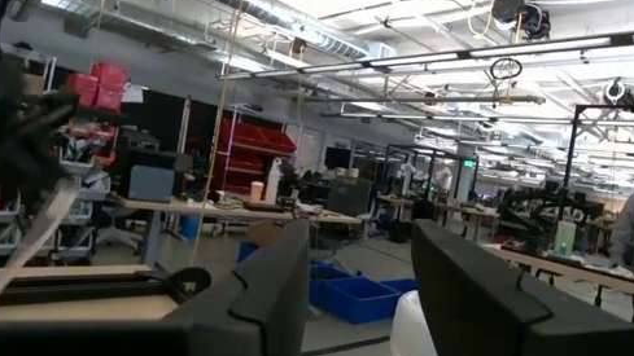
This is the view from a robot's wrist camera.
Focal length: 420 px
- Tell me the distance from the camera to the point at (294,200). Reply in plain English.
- The distance from the camera to the point at (294,200) comes out to 11.0 ft.
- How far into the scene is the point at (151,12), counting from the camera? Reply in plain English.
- Relative to the camera, the point at (151,12) sits at a depth of 14.6 ft.
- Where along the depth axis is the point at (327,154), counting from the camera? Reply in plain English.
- From where the picture was taken, the point at (327,154) is about 18.3 ft away.
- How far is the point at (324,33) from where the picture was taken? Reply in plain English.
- Measured from the camera, the point at (324,33) is 15.8 ft away.
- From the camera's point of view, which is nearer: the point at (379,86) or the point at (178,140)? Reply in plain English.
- Of the point at (379,86) and the point at (178,140), the one in front from the camera's view is the point at (178,140).
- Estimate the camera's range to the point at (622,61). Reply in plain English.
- The scene depth at the point at (622,61) is 14.5 ft.
